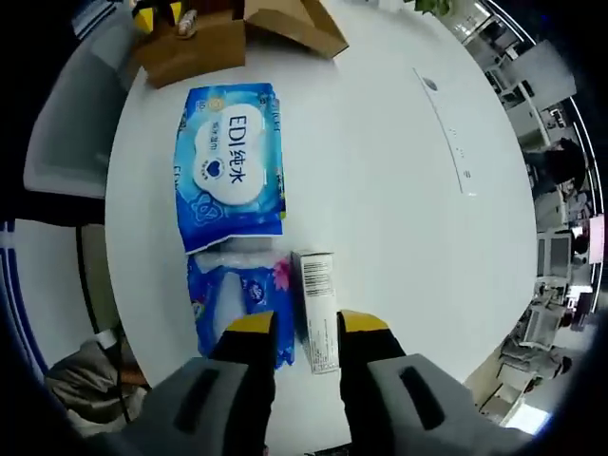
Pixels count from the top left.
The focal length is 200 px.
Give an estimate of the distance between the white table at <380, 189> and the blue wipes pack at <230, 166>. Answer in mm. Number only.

178

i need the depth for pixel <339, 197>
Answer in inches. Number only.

8.9

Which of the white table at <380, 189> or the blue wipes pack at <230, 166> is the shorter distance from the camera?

blue wipes pack

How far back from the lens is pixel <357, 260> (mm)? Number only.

224

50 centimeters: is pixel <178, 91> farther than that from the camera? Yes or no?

No.

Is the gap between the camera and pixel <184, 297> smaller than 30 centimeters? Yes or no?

Yes.

